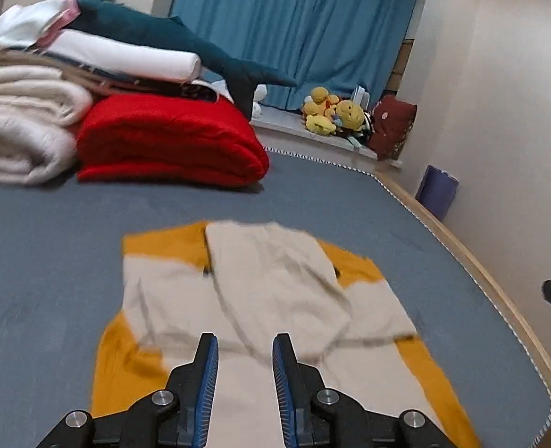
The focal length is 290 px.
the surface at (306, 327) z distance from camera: 47.5 centimeters
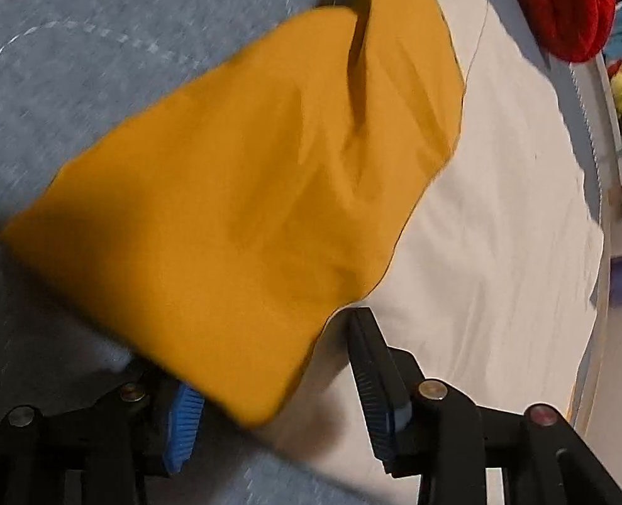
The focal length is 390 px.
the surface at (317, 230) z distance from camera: 11.4 centimeters
